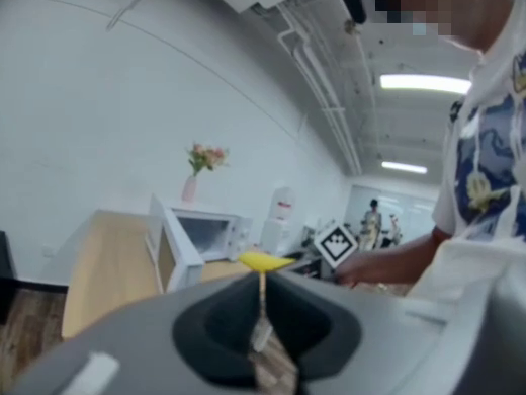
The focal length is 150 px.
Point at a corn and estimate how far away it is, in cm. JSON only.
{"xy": [263, 261], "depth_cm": 31.5}
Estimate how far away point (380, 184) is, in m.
4.674
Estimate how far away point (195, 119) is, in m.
1.200
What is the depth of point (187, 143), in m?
1.198
